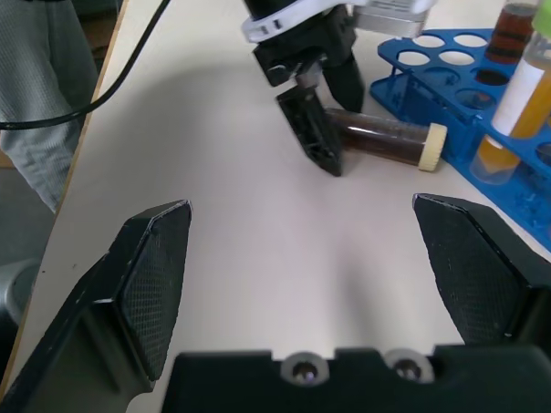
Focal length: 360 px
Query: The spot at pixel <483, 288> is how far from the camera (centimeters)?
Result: Estimated at 7.2 centimeters.
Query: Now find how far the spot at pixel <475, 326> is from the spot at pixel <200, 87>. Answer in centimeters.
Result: I'd say 31.8 centimeters.
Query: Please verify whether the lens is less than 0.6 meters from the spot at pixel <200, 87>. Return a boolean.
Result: True
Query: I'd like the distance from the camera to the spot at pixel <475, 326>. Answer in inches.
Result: Close to 2.9 inches.
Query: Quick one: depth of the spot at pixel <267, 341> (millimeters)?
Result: Depth: 185 millimeters.
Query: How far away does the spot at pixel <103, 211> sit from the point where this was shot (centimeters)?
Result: The depth is 24.7 centimeters.
